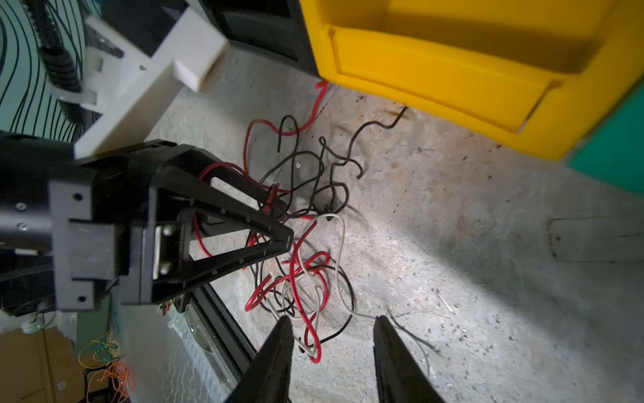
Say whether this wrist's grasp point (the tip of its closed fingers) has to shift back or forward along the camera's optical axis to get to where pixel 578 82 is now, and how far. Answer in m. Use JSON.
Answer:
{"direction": "back", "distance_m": 0.032}

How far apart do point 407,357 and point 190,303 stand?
35.5 centimetres

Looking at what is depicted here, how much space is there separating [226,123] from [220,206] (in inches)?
6.44

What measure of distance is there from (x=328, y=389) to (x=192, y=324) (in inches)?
9.29

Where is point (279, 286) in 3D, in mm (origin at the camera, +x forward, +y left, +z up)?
(215, 49, -78)

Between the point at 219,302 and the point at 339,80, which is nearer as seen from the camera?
the point at 339,80

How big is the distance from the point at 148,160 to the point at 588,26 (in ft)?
0.67

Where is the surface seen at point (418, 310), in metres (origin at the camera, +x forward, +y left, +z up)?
(0.141, -0.054, -0.066)

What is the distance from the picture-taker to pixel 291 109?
194 mm

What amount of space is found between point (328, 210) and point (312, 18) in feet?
0.37

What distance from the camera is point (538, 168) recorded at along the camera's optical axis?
0.11 m

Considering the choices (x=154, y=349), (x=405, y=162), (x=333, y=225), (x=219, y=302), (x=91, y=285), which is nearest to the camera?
(x=91, y=285)

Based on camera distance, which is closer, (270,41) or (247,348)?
(270,41)

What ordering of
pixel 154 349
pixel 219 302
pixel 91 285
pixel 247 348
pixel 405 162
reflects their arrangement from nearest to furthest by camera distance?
pixel 91 285 < pixel 405 162 < pixel 247 348 < pixel 219 302 < pixel 154 349

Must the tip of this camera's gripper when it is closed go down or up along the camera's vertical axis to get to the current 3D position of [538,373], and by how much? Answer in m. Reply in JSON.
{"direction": "down", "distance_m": 0.030}

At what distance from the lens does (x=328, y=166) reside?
0.573 ft

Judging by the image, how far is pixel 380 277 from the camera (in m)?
0.15

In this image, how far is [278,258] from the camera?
0.21 meters

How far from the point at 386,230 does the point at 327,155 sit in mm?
69

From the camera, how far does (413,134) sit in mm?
137

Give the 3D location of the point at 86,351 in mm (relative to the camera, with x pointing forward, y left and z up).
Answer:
(586, 635, -370)

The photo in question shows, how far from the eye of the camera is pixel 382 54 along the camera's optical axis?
0.337 ft

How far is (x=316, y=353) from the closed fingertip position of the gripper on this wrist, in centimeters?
12.1

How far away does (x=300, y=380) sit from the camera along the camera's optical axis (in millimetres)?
206

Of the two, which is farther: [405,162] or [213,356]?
[213,356]

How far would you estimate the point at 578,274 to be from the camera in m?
0.10

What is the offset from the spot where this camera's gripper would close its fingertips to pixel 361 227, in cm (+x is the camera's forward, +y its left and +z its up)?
(6.7, -2.2, 3.1)
